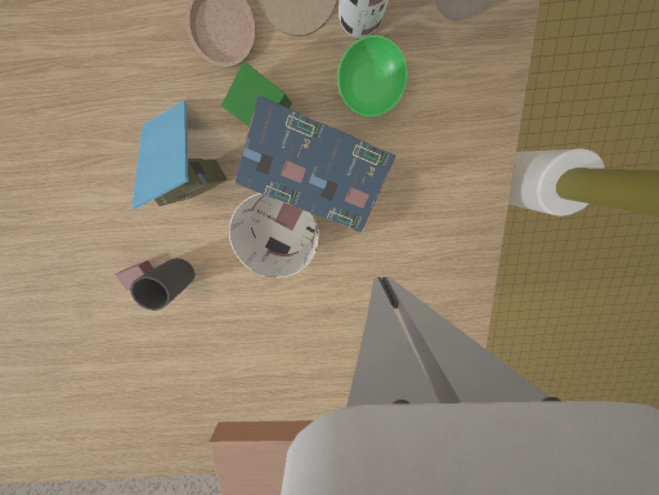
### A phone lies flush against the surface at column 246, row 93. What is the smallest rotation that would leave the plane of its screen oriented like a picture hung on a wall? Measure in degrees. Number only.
90

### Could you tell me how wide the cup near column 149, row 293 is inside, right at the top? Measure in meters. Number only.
0.047

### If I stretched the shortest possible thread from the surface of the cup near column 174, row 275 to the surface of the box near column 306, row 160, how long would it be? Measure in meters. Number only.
0.203

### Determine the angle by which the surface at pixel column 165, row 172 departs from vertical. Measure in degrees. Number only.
43

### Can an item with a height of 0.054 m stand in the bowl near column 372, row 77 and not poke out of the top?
No

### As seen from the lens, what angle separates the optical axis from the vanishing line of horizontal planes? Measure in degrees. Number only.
71

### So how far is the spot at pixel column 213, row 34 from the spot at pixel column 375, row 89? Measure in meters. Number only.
0.209

